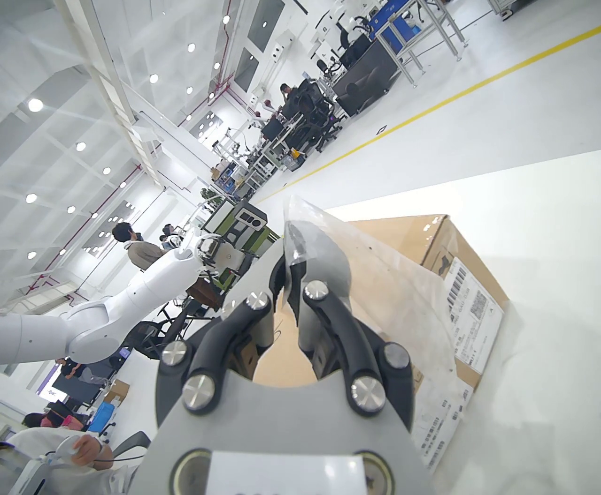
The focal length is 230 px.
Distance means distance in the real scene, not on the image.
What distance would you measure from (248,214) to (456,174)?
4.662 ft

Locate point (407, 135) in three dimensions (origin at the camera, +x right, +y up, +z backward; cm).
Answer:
(104.7, 95.7, -201.9)

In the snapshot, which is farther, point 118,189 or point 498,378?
point 118,189

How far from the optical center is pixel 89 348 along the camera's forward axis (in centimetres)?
43.2

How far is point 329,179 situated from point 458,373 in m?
2.696

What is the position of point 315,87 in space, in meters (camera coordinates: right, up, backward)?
(0.328, 2.353, -3.394)

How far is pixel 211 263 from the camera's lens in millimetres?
410

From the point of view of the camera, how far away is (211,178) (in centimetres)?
511.1

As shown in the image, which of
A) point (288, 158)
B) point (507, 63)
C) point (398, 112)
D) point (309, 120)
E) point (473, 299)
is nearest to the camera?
point (473, 299)

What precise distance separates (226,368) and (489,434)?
0.289 metres

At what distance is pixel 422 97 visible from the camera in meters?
2.258

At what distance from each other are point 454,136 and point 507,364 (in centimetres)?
182.9

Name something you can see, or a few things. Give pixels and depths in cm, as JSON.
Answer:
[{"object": "barcode label", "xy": [472, 303], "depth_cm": 21.0}]

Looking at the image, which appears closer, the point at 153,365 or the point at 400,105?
the point at 400,105

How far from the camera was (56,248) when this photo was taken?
16.534ft

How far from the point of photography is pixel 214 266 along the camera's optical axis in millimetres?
419

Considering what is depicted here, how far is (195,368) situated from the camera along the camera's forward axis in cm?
6.3

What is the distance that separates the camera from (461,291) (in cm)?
20.2
